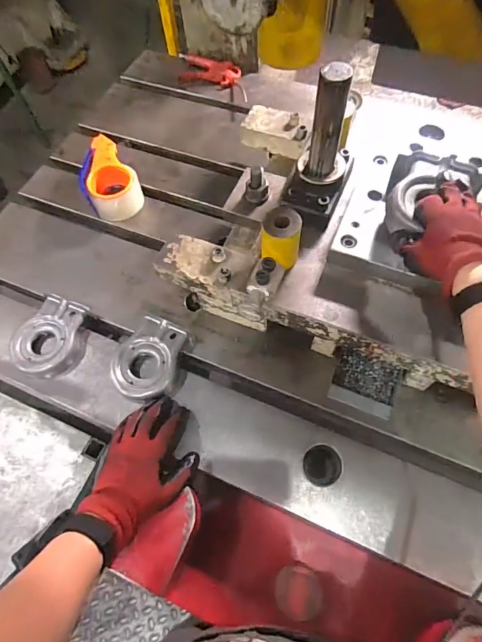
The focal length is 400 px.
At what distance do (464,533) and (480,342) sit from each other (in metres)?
0.276

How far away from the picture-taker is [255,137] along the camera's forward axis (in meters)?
0.720

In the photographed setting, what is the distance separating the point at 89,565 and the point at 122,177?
0.613 meters

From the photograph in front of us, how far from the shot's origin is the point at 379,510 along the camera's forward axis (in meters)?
0.500

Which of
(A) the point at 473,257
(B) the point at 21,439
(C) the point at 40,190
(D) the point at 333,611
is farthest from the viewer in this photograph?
(B) the point at 21,439

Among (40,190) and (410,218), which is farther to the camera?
(40,190)

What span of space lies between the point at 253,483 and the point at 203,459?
0.240ft

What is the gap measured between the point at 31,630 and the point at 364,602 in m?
0.373

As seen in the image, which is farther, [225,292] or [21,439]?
[21,439]

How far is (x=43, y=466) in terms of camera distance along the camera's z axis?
903 mm

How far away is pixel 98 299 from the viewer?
2.139ft

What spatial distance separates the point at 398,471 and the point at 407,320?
0.641 feet

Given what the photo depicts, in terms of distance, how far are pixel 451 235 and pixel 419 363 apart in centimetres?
16.6

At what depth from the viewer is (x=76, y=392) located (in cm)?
60.3

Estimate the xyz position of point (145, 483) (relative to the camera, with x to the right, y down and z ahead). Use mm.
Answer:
(-111, 188, 458)

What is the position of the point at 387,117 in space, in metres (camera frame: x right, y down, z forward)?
(0.297, -0.412, 0.802)

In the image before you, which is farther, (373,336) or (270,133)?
(270,133)

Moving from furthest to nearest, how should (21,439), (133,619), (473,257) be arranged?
(133,619), (21,439), (473,257)

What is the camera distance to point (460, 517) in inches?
19.31

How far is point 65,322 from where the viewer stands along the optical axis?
0.610 m

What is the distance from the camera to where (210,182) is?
2.488ft

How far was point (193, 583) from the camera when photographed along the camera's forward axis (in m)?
0.512

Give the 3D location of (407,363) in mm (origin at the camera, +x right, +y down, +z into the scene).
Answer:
(212, 53, 503)
